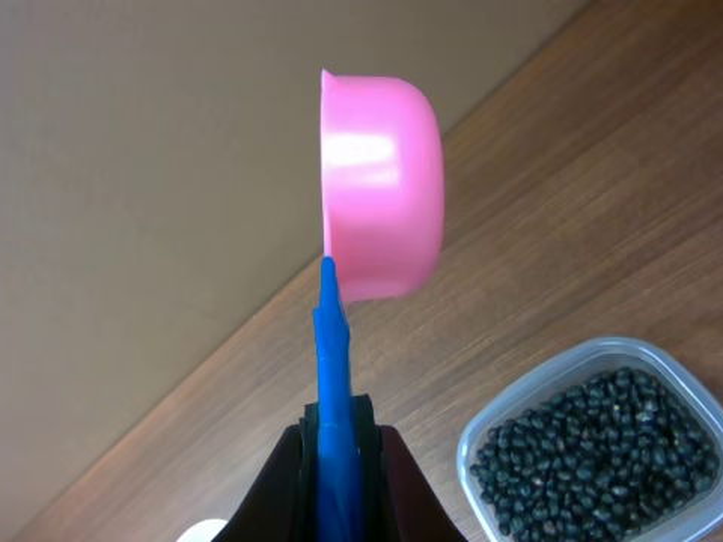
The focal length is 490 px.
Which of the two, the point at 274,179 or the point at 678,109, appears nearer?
the point at 678,109

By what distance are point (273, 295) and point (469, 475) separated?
1.188 feet

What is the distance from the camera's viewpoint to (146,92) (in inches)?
15.34

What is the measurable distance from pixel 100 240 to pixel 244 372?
0.793 ft

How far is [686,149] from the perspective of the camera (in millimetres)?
398

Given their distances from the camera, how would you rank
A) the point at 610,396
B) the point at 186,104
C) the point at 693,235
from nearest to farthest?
1. the point at 610,396
2. the point at 693,235
3. the point at 186,104

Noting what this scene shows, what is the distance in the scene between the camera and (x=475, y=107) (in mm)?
536

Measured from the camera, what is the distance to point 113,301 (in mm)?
539

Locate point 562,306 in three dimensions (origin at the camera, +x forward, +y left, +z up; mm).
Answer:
(415, -168, -30)

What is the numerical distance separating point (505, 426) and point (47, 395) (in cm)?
57.0

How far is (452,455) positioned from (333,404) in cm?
38.4

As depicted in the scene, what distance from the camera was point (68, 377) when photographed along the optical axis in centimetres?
59.9

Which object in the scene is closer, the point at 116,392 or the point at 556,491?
the point at 556,491

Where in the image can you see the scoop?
(387, 181)

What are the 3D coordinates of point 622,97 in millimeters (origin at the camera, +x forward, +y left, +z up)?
(443, -234, 156)

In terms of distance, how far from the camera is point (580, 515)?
12.29 inches

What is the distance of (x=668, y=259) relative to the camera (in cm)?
38.1

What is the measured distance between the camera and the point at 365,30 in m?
0.426
